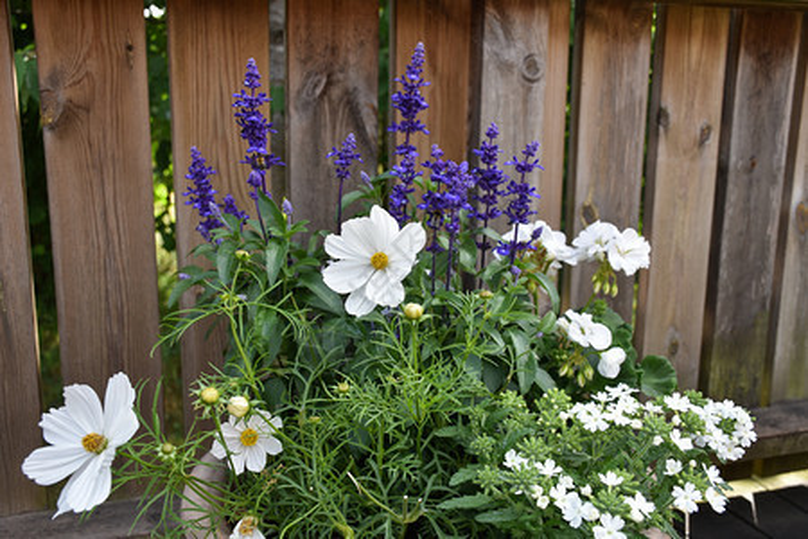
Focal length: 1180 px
Give me the longest visible dimension of the white cosmos flower at [83, 442]. Report lengths in centimeters. Roughly is fine. Just the number. -> 10
How big is the white flower petal at [119, 410] along its longest side? Report lengths in centimeters. Roughly is fine. Just the number. -> 4
Seen from the camera, which is farther off, the vertical fence plank at [751, 205] or the white flower petal at [119, 410]? -> vertical fence plank
